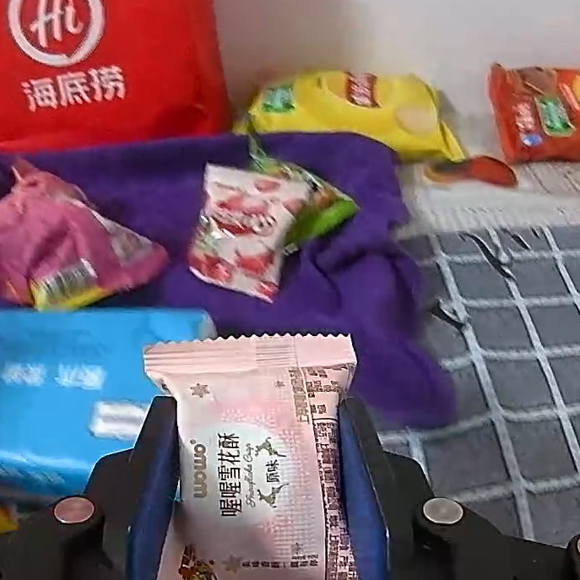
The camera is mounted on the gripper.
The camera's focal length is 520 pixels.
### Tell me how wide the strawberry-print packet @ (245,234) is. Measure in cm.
About 5.7 centimeters

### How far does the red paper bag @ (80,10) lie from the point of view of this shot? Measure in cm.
About 34.7 centimeters

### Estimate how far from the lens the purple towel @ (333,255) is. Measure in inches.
About 12.0 inches

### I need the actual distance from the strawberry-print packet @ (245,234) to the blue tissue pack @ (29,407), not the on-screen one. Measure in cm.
About 16.5 centimeters

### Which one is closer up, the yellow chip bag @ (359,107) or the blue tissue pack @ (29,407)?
The blue tissue pack

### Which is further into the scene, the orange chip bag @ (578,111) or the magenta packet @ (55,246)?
The orange chip bag

